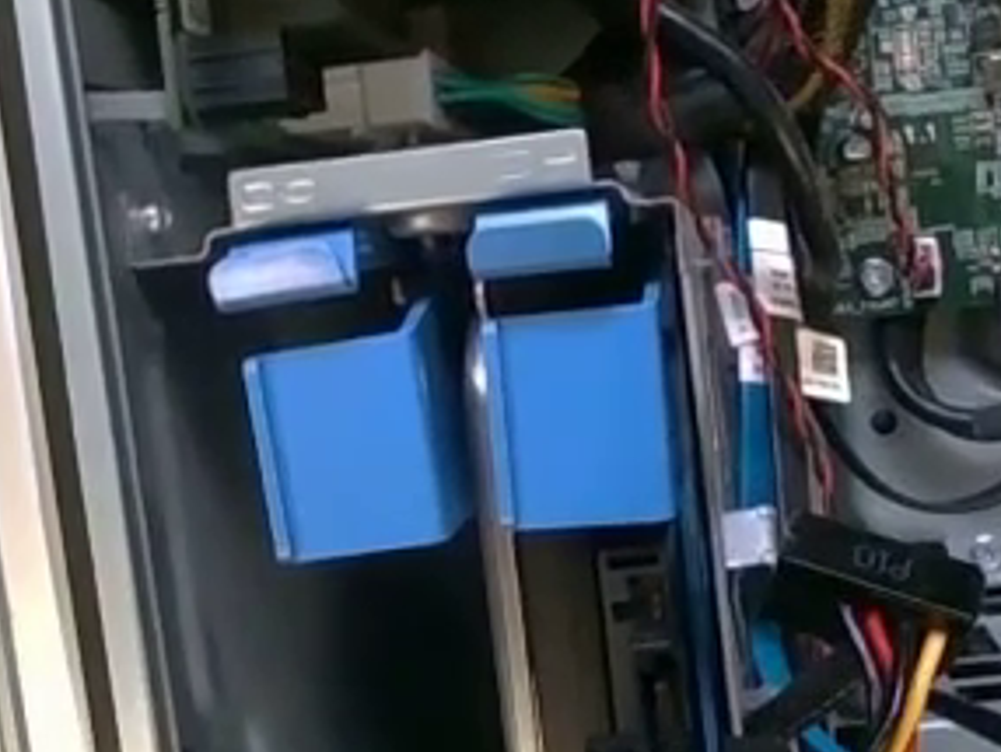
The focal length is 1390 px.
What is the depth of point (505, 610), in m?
0.178
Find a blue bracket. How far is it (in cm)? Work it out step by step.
Location: (586, 421)
Endpoints: (575, 313), (594, 525)
Span in the image = √((594 - 575)² + (525 - 313)²) = 213 px
Real span ≈ 2.6 cm
Depth = focal length · real span / span in the image = 1390 · 2.6 / 213 = 17.0 cm
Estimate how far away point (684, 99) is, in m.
0.218
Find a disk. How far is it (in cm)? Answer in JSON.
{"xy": [568, 680], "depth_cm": 17.6}
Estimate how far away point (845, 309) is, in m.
0.298
